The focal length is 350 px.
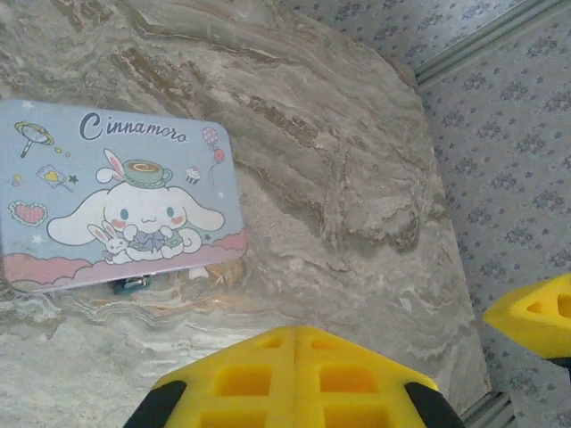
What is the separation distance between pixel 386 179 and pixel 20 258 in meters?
0.539

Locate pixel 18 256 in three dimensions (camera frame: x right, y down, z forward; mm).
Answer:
(-166, 26, 211)

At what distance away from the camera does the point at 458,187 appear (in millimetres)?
797

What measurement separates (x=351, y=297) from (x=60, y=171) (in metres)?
0.382

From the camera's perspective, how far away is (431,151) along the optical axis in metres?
0.761

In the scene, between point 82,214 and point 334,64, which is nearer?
point 82,214

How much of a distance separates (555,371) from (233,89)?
763mm

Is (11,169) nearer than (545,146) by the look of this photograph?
Yes

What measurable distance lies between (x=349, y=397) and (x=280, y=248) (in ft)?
1.237

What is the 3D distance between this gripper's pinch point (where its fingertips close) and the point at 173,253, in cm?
20.2

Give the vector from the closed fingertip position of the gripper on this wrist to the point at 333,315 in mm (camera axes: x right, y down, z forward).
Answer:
(56, 98, 370)

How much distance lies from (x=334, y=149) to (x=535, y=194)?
1.439 ft

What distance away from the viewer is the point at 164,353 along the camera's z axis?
0.321 metres

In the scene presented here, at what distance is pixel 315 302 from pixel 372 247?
152 millimetres

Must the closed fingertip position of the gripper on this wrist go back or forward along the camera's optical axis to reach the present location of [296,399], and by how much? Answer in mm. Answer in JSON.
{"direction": "back", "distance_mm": 34}

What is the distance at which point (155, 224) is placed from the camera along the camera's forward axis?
26.9 cm

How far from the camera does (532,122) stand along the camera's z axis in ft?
2.249

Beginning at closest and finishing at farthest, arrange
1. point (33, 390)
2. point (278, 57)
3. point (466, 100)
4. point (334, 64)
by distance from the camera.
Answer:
point (33, 390), point (278, 57), point (334, 64), point (466, 100)

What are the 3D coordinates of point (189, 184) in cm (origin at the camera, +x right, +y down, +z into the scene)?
(-8.5, -2.6, 29.5)

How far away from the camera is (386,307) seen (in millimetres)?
536

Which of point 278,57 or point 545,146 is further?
point 545,146

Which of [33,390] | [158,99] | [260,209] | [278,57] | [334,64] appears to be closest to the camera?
[33,390]

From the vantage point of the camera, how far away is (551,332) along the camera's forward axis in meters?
0.148

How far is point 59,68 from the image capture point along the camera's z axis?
0.323 meters

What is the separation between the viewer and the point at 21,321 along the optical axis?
26.2cm

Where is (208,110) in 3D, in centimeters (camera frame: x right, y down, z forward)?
(-9.7, -12.5, 41.8)

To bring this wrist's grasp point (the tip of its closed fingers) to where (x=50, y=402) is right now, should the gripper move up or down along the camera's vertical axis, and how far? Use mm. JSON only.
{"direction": "down", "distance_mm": 107}
